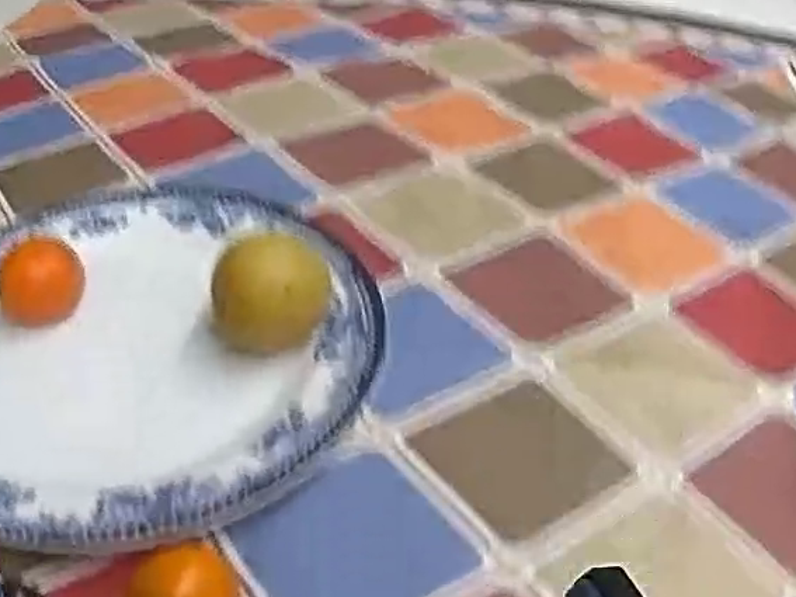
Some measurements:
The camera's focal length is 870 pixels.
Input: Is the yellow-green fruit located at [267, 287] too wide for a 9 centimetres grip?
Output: No.
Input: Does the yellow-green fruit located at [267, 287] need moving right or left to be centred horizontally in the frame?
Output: right
